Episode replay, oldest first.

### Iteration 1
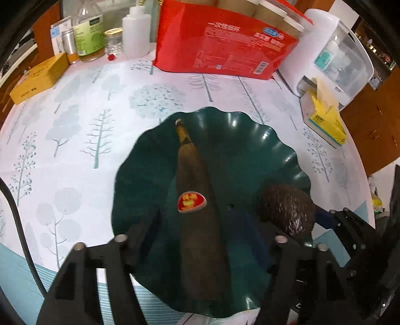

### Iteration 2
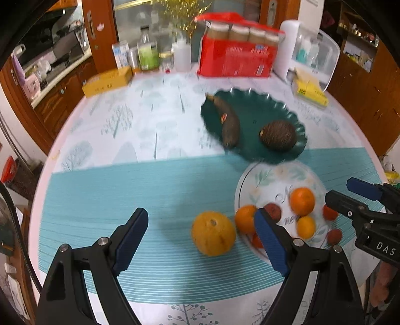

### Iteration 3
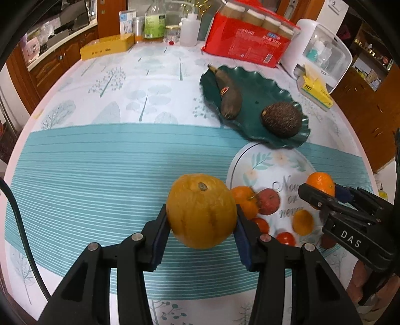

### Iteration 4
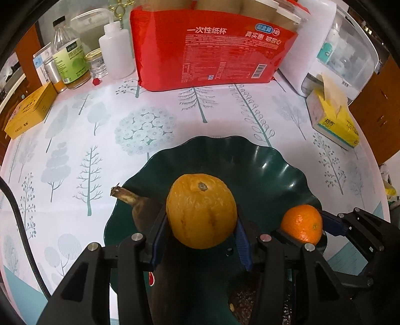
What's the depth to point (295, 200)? 6.2 inches
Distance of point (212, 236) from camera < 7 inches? Yes
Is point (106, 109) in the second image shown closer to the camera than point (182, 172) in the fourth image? No
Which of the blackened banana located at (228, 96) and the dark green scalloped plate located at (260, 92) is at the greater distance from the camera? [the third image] The dark green scalloped plate
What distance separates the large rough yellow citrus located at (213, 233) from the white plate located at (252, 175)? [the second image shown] 5.4 inches
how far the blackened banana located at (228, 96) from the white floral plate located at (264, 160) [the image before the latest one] 4.5 inches
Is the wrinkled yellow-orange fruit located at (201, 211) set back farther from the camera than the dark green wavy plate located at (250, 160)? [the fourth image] No
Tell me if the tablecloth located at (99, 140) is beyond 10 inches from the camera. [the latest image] No
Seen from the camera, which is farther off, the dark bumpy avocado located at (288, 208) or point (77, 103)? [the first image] Point (77, 103)
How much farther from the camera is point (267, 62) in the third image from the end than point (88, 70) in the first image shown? 7.7 inches
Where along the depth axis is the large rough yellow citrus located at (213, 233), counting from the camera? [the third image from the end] 6.0 inches
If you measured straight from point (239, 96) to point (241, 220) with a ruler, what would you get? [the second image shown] 12.2 inches
